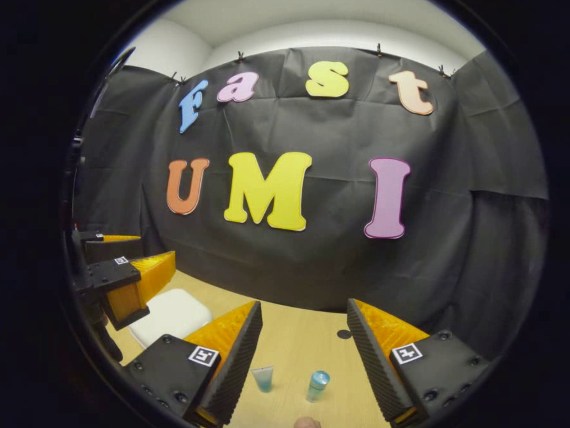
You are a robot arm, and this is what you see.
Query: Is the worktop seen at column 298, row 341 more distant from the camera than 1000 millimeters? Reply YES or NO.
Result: NO
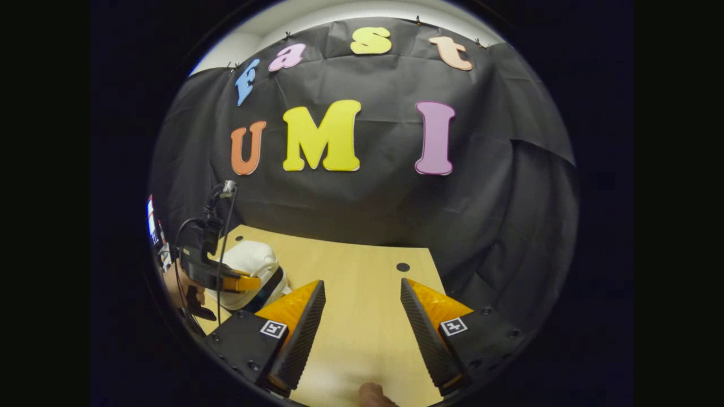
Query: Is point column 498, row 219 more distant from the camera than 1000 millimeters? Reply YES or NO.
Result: NO
